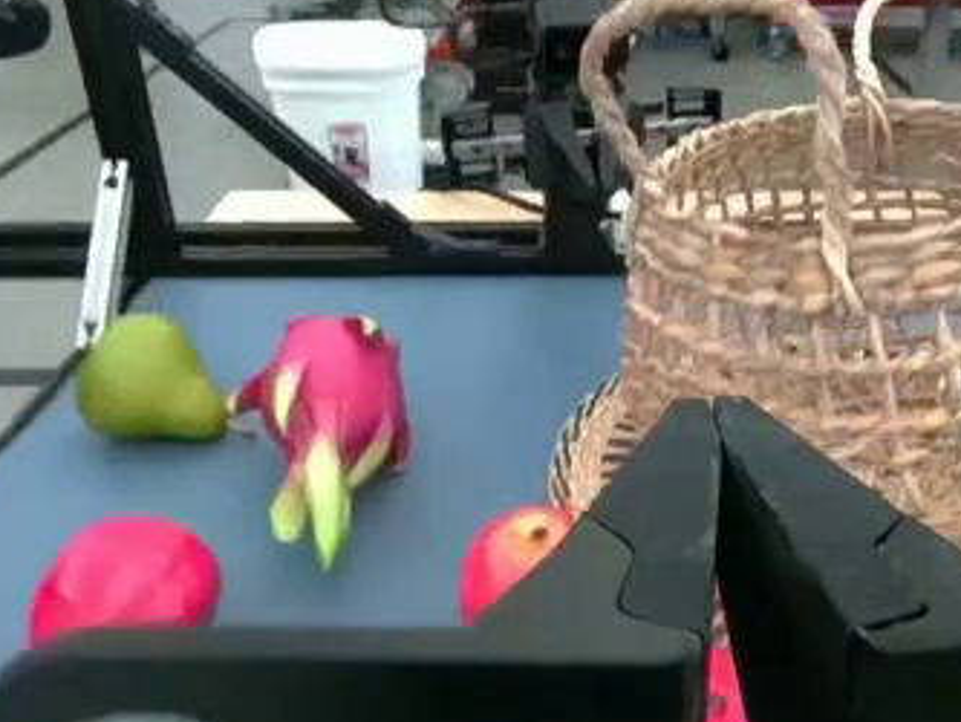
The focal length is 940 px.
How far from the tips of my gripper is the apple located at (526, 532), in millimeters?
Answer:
Approx. 350 mm.
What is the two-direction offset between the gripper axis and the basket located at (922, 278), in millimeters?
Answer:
Right: 104 mm, then down: 70 mm.
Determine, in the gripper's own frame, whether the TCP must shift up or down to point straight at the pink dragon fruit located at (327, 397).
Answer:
Down.
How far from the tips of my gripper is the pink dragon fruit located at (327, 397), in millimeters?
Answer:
Approx. 447 mm.
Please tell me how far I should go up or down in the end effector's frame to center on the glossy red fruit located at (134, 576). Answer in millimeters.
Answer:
Down: 214 mm.
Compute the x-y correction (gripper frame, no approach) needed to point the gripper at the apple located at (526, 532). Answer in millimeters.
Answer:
Left: 53 mm, then down: 213 mm.
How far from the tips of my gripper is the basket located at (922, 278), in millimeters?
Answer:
Approx. 265 mm.
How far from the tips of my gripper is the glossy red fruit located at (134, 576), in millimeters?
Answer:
Approx. 392 mm.
